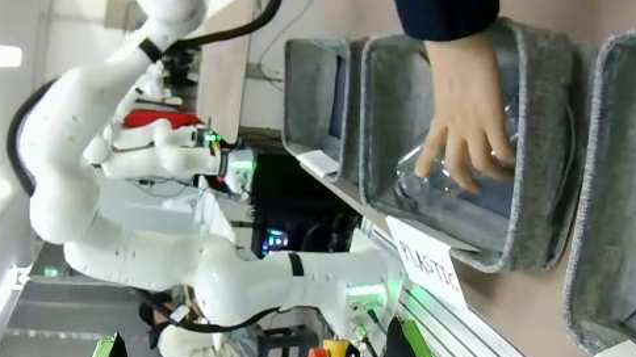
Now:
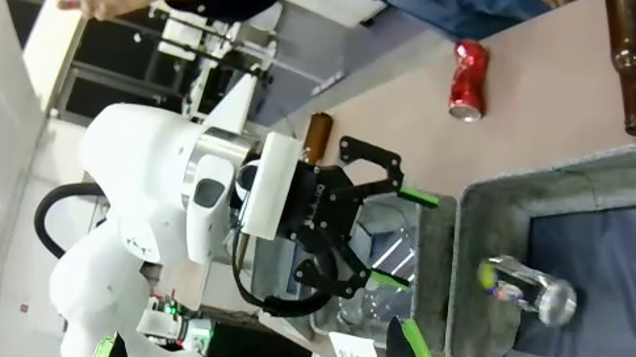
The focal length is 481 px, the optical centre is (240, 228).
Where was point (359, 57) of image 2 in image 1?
out of view
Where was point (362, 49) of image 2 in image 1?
out of view
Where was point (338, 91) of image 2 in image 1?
out of view
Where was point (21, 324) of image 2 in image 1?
hidden
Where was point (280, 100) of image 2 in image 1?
out of view
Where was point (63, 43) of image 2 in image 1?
out of view
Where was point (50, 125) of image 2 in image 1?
out of view
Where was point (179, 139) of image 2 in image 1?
moved
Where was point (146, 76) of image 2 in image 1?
out of view
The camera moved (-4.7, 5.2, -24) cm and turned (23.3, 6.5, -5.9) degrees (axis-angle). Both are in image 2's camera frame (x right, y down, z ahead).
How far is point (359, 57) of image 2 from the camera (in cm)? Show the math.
Same point in image 1: out of view, so can't triangulate
Estimated depth ≈ 315.2 cm
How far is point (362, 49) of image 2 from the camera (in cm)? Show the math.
Same point in image 1: out of view, so can't triangulate
Estimated depth ≈ 316.1 cm
